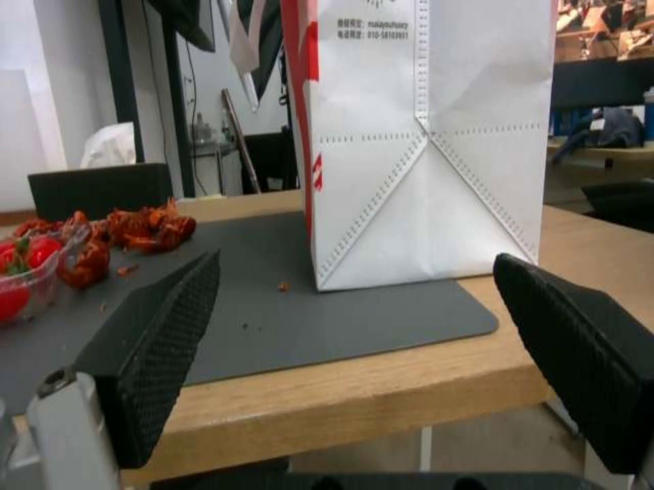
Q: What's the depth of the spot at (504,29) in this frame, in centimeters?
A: About 25.3 centimeters.
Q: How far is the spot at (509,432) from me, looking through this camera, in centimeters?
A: About 119.8 centimeters.
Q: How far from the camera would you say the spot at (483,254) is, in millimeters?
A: About 288 millimeters.
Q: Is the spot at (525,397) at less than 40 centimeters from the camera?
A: Yes.
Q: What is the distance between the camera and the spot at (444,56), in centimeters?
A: About 25.7 centimeters.
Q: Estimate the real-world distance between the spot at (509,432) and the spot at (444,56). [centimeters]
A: About 127.1 centimeters.
